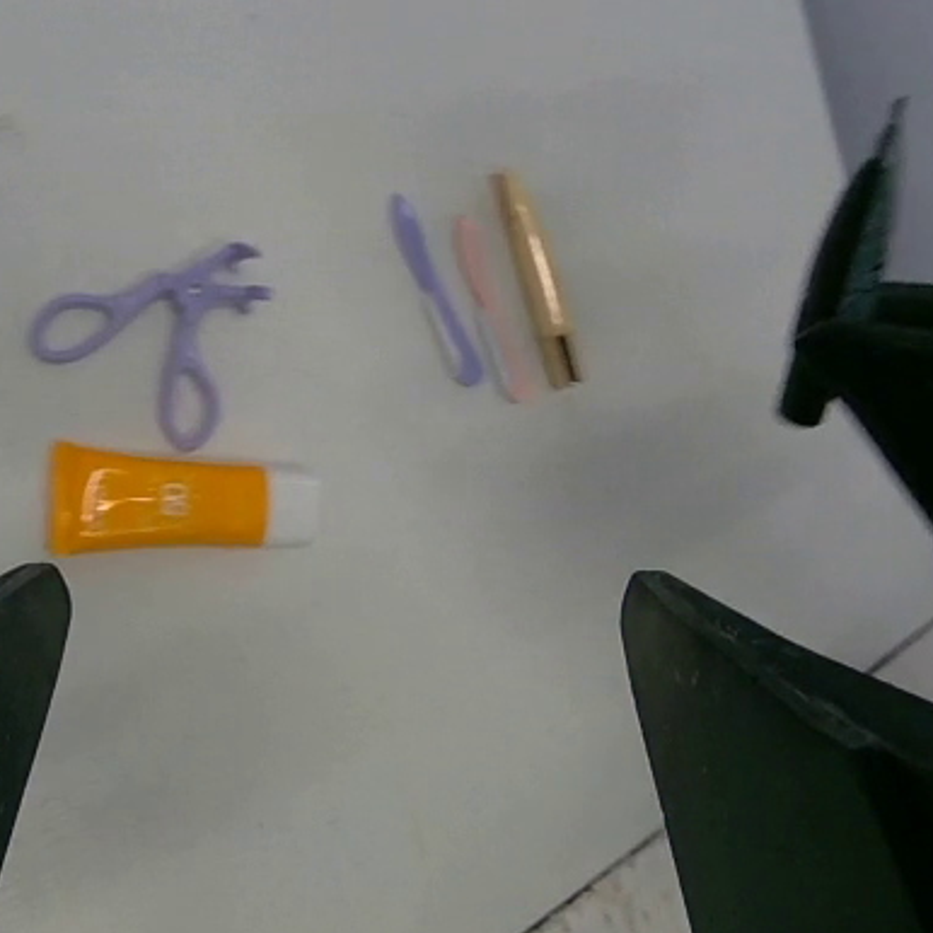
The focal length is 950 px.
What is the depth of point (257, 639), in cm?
42.0
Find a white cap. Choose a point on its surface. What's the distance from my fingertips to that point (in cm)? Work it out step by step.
Where the fingertips would meet: at (344, 584), depth ≈ 14.9 cm
White cap: at (288, 487), depth ≈ 41.9 cm
Forward = object depth − fingertip depth = 41.9 − 14.9 = 27.0 cm
Right of the fingertips ≈ -3.5 cm
Down from the fingertips ≈ -1.2 cm
Total distance = √(forward² + right² + down²) = √(27.0² + (-3.5)² + (-1.2)²) = 27.3 cm
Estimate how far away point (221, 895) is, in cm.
40.1
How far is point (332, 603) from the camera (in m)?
0.442
